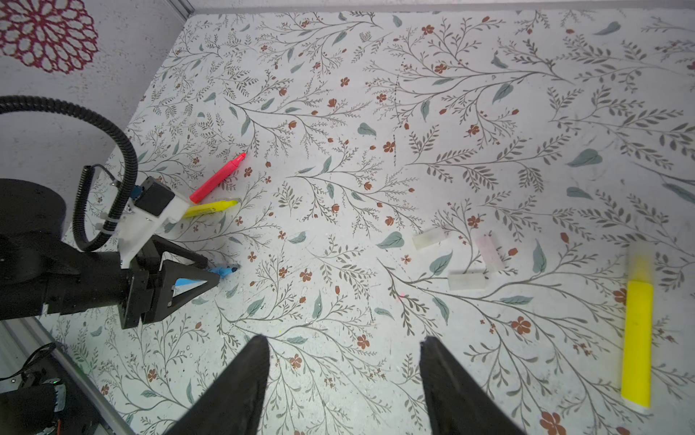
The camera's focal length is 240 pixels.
The red-pink pen at [218, 176] and pixel [261, 291]: which one is nearer to the camera?
Answer:
Pixel [261, 291]
Pixel [548, 88] and pixel [459, 339]: which one is nearer to the camera?
Answer:
Pixel [459, 339]
Pixel [177, 129] and pixel [192, 227]: which one is nearer to the camera?
Answer:
Pixel [192, 227]
